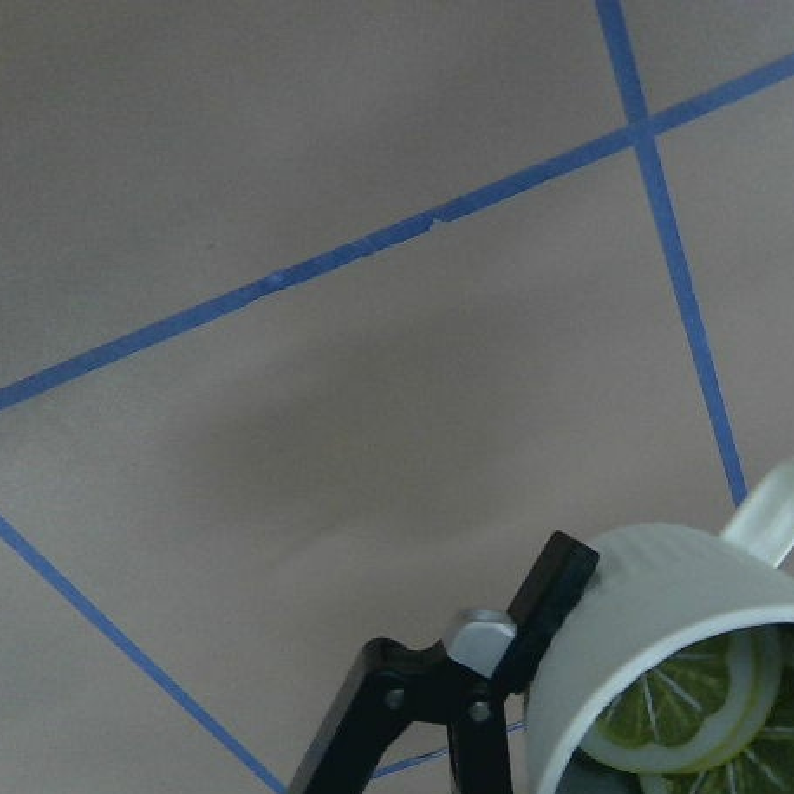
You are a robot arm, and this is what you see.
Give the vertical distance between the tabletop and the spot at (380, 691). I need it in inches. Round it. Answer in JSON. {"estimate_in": 9}
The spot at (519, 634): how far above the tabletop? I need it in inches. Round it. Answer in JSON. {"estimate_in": 9}
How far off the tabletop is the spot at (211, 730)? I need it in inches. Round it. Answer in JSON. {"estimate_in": 0}
